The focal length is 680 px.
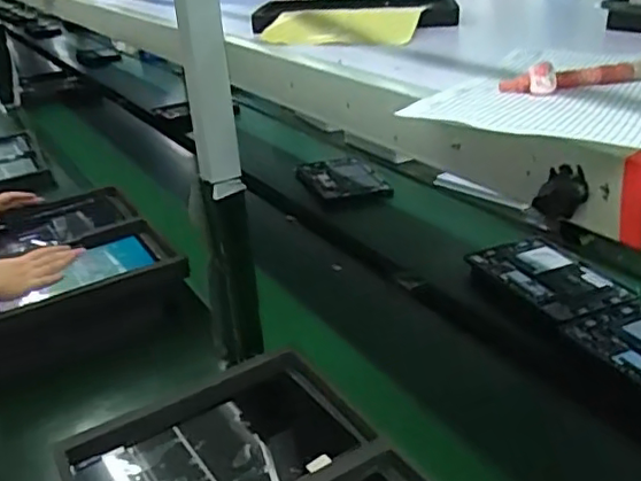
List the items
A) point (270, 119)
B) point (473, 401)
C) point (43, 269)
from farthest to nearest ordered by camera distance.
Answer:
point (270, 119) → point (43, 269) → point (473, 401)

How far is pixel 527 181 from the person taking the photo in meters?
0.43

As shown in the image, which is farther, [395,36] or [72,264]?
[72,264]

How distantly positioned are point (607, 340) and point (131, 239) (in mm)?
816

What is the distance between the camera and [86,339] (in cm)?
107.6

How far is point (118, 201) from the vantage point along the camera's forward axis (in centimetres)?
145.3

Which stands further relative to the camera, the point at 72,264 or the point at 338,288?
the point at 338,288

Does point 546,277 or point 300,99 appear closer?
point 300,99

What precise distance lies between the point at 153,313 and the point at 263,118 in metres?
1.33

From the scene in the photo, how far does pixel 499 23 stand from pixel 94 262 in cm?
80.4

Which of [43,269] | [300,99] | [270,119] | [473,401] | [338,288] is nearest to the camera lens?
[300,99]

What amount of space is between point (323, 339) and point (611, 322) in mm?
442

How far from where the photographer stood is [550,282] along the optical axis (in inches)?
45.65

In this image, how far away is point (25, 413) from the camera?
1.04 m

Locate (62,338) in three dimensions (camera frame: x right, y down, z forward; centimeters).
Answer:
(-39.4, 14.9, 105.5)

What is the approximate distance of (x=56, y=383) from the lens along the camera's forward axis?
1.05 metres

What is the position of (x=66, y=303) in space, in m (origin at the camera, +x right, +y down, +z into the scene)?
(-0.383, 0.095, 1.038)

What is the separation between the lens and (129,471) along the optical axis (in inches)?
28.80

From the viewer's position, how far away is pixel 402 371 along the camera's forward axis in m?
1.04

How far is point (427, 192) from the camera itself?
1583 millimetres

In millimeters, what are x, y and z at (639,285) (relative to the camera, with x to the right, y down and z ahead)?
(546, 77, 1159)

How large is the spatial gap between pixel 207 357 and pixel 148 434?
0.26 m

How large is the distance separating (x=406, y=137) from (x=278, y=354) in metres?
0.38
